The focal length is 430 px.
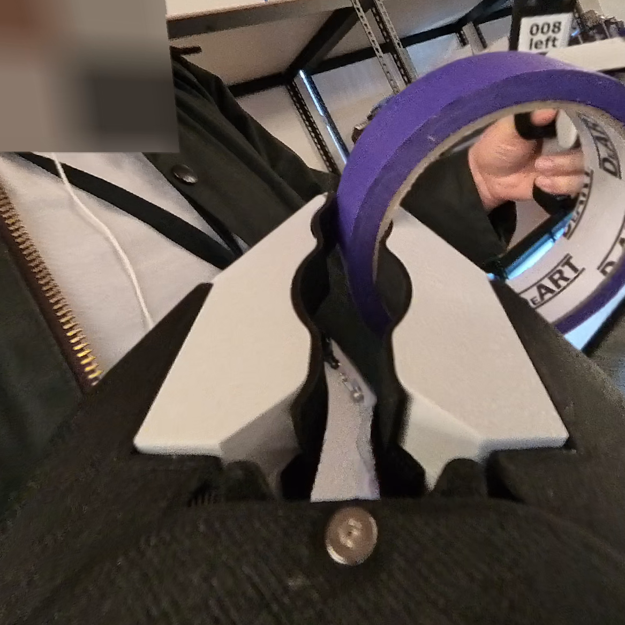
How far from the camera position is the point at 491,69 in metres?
0.09

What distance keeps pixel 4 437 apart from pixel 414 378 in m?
0.21

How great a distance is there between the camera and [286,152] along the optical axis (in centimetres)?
42.9

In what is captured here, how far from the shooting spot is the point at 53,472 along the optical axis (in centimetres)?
7.0

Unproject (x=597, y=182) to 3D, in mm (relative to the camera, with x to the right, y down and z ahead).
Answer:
(94, -43, 126)

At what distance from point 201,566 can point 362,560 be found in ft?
0.06

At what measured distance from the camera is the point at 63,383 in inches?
9.11

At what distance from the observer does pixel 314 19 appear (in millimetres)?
1347

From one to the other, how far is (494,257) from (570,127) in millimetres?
169

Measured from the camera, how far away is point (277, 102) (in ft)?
6.14

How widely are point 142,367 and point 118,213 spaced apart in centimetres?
23.1

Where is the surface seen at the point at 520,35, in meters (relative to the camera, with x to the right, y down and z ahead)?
(0.163, -0.217, 0.288)

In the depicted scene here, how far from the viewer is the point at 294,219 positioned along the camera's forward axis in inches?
4.56

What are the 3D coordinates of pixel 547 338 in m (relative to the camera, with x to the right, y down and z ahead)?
(0.045, 0.004, 0.079)

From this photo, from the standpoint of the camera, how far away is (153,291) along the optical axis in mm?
273

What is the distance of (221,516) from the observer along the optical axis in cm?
5.9

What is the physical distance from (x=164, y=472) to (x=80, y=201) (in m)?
0.25
